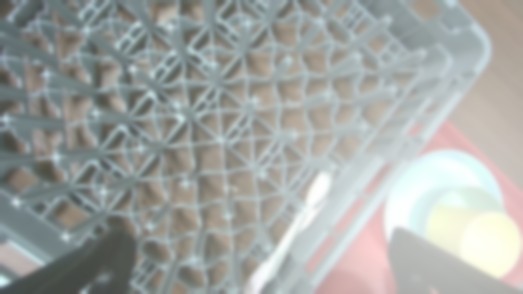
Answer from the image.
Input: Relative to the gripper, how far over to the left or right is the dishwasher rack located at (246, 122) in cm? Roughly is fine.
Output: Left by 2 cm.
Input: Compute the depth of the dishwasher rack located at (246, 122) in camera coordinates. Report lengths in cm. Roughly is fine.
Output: 34 cm.
